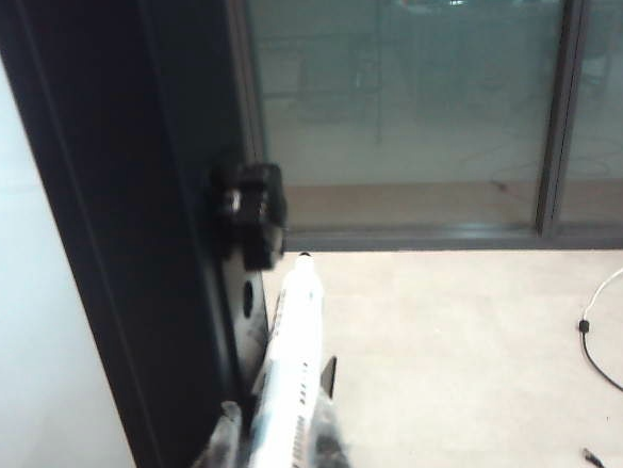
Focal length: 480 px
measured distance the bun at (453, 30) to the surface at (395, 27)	bun not visible
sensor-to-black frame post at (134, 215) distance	8.5 cm
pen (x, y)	(291, 376)
